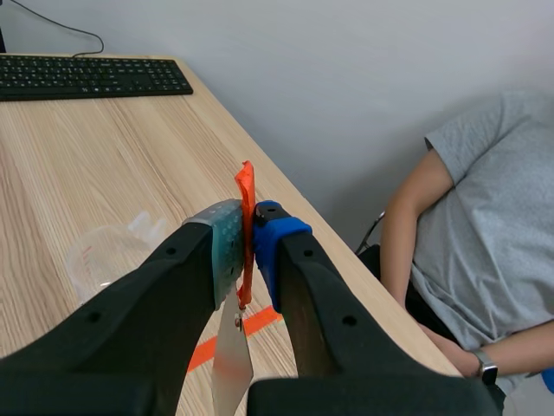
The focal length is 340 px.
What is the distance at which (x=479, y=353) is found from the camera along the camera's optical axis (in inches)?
25.50

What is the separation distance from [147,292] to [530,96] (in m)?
0.878

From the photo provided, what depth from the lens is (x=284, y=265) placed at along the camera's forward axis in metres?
0.096

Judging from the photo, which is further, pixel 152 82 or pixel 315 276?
pixel 152 82

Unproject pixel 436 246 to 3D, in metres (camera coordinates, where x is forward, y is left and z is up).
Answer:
(0.745, -0.341, -0.089)

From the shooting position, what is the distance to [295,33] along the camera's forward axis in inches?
29.55

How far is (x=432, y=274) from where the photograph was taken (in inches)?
28.69

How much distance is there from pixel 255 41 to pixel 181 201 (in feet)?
1.487

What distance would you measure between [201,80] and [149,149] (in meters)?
0.344

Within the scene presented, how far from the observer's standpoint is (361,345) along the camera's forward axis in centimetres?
6.1

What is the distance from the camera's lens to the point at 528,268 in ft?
2.183

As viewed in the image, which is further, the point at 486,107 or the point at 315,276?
the point at 486,107

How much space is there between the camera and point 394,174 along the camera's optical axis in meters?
0.983

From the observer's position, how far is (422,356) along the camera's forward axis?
0.475m

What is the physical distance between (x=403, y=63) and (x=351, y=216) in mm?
497

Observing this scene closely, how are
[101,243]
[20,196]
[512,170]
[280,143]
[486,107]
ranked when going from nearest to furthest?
1. [101,243]
2. [20,196]
3. [512,170]
4. [486,107]
5. [280,143]

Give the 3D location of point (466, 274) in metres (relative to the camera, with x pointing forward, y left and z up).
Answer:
(0.685, -0.375, -0.139)

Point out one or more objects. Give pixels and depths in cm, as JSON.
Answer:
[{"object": "orange clip", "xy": [246, 185], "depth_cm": 12.1}]
